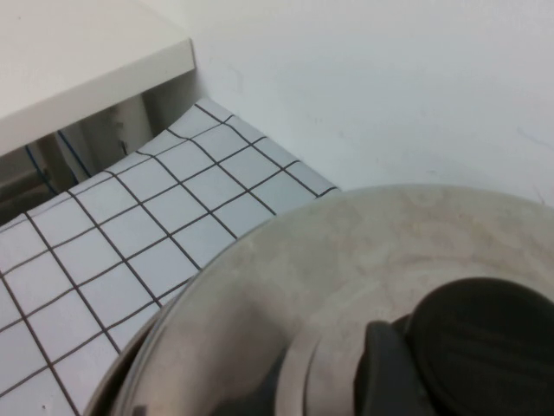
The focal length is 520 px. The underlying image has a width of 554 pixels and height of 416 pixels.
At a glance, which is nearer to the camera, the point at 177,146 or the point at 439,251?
the point at 439,251

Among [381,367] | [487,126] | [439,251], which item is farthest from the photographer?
[487,126]

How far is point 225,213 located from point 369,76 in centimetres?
16.6

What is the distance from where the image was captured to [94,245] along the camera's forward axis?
435 millimetres

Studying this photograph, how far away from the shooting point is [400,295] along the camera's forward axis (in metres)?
0.19

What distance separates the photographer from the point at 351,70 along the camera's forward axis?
390 millimetres

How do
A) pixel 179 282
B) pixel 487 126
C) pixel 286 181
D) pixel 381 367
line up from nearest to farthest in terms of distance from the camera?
1. pixel 381 367
2. pixel 487 126
3. pixel 179 282
4. pixel 286 181

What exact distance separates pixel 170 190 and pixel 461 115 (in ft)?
0.86

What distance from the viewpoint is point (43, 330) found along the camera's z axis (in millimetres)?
380

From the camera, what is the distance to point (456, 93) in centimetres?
32.7

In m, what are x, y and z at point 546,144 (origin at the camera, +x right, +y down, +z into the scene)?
(0.152, -0.042, 0.296)

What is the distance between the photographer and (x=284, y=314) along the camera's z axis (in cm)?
19.4

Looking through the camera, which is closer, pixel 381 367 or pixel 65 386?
pixel 381 367

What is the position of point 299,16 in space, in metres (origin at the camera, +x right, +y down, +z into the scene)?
(0.019, -0.156, 0.407)

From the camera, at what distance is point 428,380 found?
0.11m

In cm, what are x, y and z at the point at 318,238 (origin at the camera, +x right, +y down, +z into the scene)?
(1.8, 0.8, 21.8)

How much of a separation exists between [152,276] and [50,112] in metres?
0.19

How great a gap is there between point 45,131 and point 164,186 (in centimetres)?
12.0

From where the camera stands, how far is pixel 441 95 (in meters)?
0.34

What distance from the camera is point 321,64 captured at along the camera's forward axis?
0.41 metres

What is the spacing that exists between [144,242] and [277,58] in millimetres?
192

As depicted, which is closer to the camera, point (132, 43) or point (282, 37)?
point (282, 37)

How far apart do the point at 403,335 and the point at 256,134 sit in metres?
0.44
